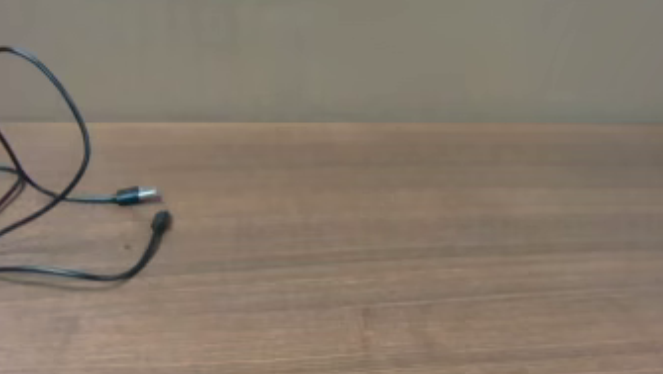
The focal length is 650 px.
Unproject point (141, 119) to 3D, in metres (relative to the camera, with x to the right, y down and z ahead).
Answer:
(-0.182, -0.064, 0.617)

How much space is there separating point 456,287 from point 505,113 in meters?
0.306

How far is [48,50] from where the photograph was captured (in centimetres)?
57.6

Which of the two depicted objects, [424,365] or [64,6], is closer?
[424,365]

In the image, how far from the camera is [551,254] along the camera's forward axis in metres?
0.450

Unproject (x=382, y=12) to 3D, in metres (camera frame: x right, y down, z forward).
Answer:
(0.048, -0.161, 0.596)

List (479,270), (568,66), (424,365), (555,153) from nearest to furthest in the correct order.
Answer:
(424,365)
(479,270)
(555,153)
(568,66)

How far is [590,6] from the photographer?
616 millimetres

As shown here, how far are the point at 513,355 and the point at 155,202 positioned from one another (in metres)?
0.277

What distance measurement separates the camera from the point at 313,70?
24.22 inches

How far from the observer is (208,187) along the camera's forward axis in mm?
506

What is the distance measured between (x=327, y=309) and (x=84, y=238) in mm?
178

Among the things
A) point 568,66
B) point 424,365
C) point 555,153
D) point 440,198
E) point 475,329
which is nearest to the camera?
point 424,365

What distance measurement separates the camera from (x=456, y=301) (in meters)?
0.398

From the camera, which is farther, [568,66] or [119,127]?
[568,66]

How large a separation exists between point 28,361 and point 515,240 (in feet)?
1.059

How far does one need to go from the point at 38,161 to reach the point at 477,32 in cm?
41.1

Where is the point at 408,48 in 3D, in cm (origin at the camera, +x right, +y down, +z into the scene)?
(7.4, -13.2, 61.5)

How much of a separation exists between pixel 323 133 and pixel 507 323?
0.281 m

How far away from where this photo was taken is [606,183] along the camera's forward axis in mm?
550

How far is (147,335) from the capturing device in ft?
1.172

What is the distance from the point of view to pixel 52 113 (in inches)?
23.82
